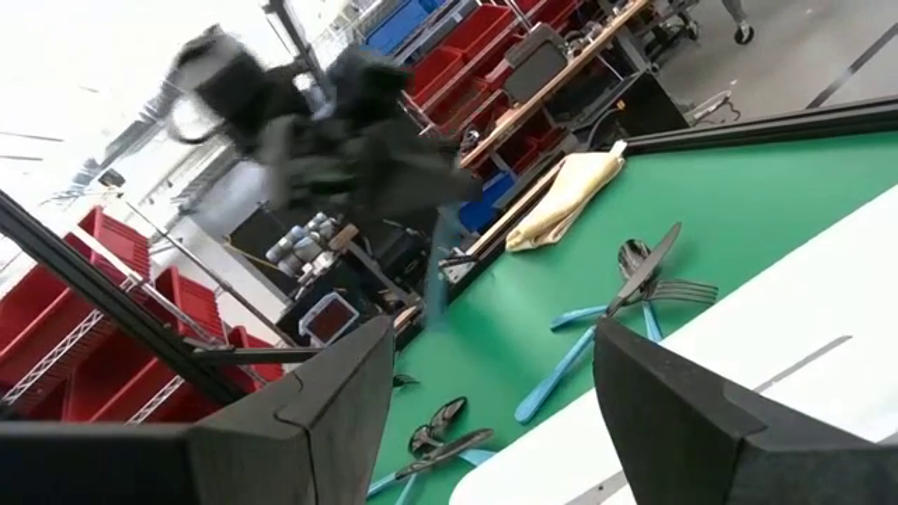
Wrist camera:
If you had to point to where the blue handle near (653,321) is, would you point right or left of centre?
right
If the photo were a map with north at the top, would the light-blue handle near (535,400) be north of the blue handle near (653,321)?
no
